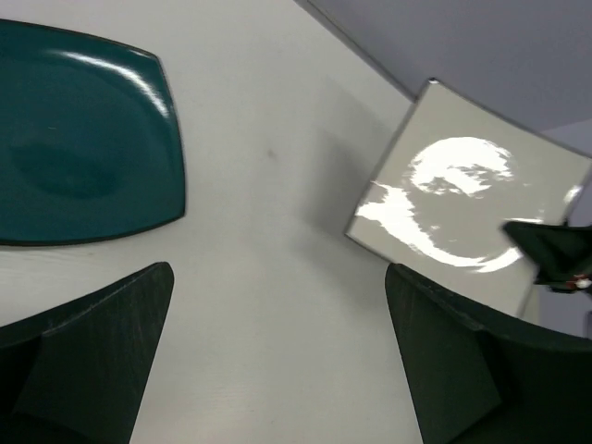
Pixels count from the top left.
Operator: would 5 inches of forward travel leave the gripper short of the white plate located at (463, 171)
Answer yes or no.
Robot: Yes
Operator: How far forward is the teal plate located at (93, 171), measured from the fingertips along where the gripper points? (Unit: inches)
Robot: 6.1 inches from the fingertips.
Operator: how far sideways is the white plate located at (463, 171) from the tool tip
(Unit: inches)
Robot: My estimate is 7.9 inches to the right.
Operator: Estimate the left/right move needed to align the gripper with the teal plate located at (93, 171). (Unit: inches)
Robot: Approximately 6.7 inches to the left.
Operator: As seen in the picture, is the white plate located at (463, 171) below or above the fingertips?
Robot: The white plate located at (463, 171) appears above the fingertips in the picture.
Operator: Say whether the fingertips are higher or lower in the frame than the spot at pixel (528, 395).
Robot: In the frame, the fingertips appear higher than the spot at pixel (528, 395).
